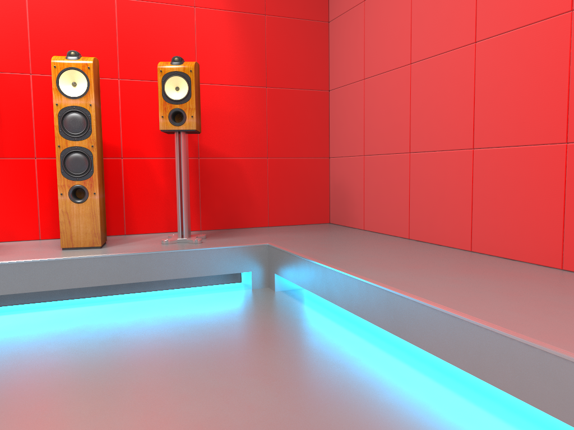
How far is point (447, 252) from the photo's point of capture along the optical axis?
243cm

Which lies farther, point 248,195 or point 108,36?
point 248,195

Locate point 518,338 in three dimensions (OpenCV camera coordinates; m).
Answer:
(0.56, 0.30, 1.19)

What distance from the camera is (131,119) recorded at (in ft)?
10.5

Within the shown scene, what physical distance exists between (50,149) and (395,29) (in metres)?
2.20

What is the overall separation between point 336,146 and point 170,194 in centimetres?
124

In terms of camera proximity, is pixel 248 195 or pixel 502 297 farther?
pixel 248 195

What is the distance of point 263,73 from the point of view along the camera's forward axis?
11.6 feet

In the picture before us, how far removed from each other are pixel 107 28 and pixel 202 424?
2.65 metres

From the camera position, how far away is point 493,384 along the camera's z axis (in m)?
1.28

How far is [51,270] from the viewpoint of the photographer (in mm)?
2372

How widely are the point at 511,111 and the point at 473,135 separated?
9.6 inches

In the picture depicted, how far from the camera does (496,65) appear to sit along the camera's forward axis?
2.24 meters

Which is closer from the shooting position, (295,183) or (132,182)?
(132,182)

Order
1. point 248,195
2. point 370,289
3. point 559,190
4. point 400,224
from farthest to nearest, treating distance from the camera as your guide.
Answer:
point 248,195 > point 400,224 > point 559,190 > point 370,289

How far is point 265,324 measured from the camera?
214 cm

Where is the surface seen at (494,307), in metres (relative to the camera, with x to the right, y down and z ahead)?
(0.61, 0.27, 1.46)

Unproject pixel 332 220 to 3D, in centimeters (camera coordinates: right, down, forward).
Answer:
(35, 4, 377)

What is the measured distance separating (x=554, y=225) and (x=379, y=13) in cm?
175

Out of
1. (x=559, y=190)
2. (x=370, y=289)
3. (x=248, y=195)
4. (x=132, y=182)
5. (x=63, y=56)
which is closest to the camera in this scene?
(x=370, y=289)

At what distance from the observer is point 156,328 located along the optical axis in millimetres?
2099

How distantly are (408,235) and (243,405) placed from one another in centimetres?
177

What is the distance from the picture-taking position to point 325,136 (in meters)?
3.75
